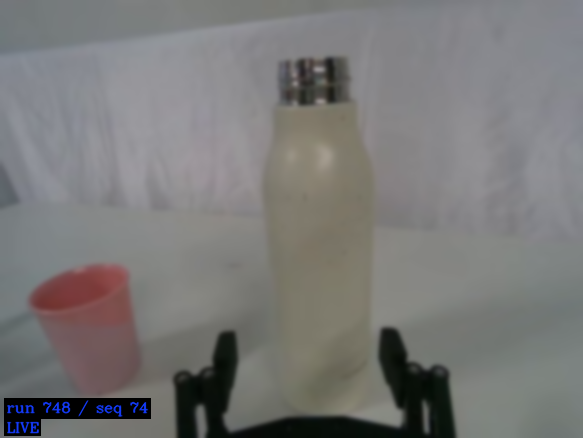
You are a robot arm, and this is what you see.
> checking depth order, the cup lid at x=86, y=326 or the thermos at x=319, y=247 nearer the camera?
The thermos is in front.
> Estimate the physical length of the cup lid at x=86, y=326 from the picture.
I make the cup lid at x=86, y=326 about 99 mm.
